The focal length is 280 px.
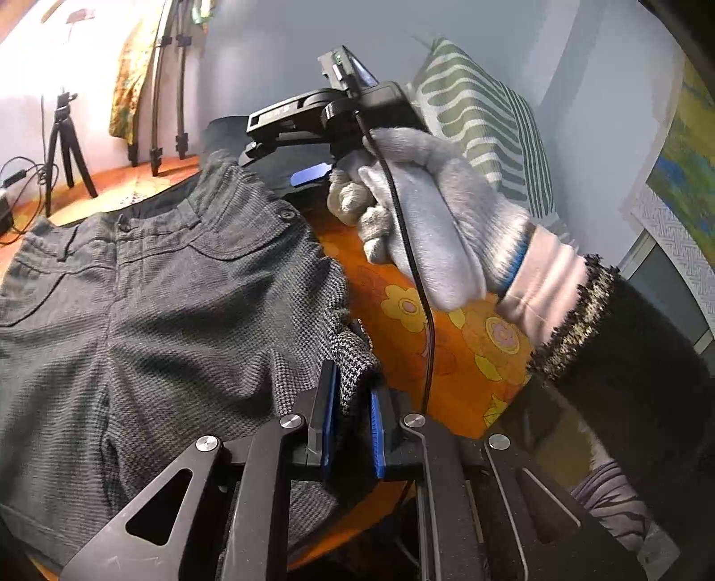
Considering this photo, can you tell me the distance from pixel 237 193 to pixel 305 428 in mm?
284

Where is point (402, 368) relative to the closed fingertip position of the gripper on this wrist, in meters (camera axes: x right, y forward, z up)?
(0.047, 0.125, -0.034)

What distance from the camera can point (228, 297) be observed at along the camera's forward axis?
21.2cm

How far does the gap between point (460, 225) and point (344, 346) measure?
11.2 centimetres

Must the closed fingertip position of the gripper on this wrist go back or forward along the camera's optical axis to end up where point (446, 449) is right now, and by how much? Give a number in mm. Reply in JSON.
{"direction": "back", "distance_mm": 65}

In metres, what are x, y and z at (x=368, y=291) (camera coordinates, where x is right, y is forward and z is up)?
(0.017, 0.314, 0.007)

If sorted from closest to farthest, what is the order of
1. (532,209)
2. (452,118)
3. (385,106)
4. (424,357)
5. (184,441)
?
(184,441) < (385,106) < (424,357) < (452,118) < (532,209)

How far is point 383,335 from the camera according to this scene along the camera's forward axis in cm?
27.6

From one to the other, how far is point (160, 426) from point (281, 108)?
236 millimetres

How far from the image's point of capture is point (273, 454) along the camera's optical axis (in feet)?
0.208

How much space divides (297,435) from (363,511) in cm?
13.9

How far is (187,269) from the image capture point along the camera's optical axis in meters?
0.234

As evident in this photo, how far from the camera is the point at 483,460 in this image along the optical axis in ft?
0.207

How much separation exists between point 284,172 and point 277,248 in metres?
0.148

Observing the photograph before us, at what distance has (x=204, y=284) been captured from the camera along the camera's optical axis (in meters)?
0.223

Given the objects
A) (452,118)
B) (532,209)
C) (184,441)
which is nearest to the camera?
(184,441)

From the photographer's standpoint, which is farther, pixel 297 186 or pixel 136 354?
pixel 297 186

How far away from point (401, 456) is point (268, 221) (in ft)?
0.823

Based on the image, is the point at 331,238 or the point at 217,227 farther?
the point at 331,238

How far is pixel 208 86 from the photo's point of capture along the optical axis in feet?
1.154

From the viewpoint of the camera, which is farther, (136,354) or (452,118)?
(452,118)

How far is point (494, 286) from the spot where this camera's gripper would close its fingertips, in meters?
0.120

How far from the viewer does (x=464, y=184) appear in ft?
0.536

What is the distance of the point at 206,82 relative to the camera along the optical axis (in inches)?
13.48

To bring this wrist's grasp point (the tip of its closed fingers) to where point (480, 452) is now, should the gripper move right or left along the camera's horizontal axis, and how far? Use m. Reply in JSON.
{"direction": "right", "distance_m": 0.038}

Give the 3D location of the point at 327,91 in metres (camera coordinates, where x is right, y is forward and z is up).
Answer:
(-0.018, 0.156, 0.147)

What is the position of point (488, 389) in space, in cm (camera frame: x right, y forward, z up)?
(14.7, 26.4, -10.1)
